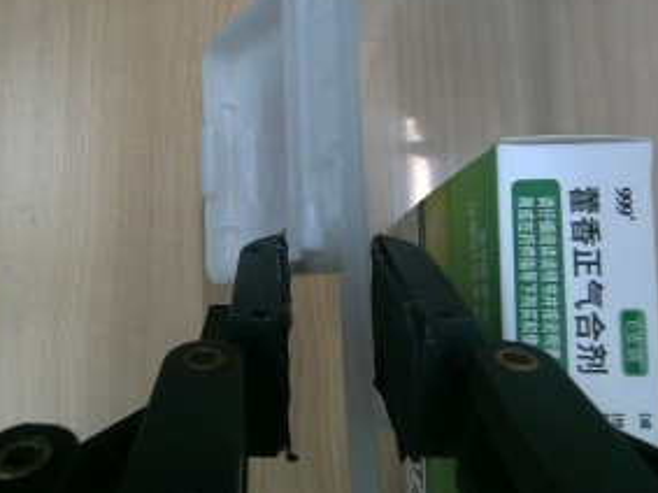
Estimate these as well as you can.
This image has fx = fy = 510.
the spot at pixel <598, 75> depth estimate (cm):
19.9
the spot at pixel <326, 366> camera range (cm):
18.5
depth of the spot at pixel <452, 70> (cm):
19.7
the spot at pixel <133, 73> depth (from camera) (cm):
19.2
